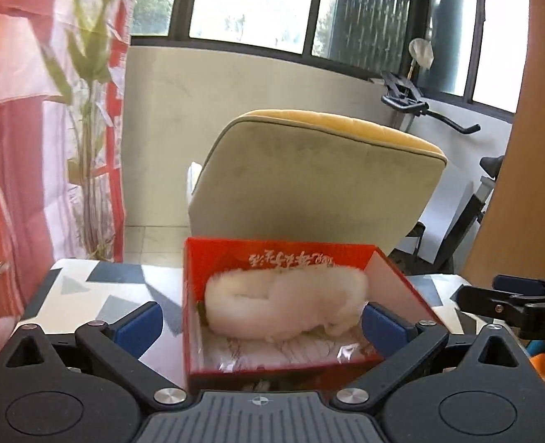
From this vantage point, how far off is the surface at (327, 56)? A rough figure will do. 168 cm
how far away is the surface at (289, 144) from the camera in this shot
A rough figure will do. 42 cm
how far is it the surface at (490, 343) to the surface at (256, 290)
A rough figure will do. 34 cm
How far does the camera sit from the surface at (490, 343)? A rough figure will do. 7 cm
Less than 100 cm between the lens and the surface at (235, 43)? no
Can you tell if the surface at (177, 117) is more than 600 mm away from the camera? yes
